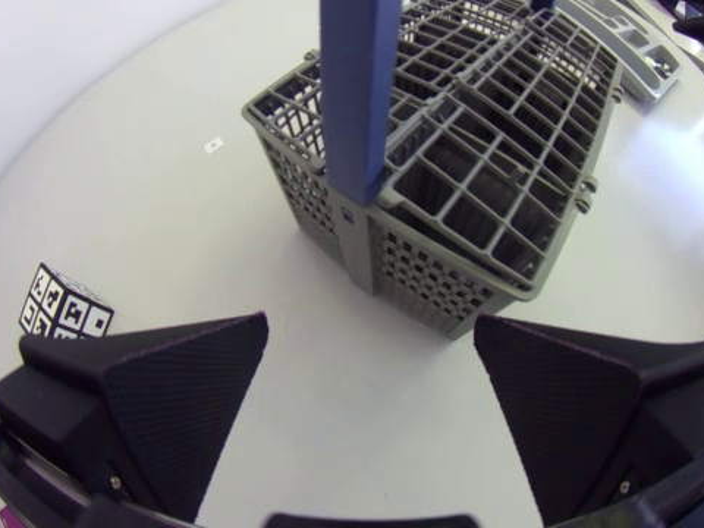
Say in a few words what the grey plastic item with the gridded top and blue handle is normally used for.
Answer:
Holding cutlery in a dishwasher
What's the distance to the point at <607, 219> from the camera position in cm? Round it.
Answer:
23
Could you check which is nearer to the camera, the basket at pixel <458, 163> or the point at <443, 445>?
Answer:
basket at pixel <458, 163>
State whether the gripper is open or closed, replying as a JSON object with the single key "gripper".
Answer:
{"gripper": "open"}
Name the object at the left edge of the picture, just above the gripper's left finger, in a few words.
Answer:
A cube with black-and-white markers
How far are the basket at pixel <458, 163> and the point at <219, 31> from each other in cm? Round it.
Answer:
48
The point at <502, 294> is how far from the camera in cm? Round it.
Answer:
11
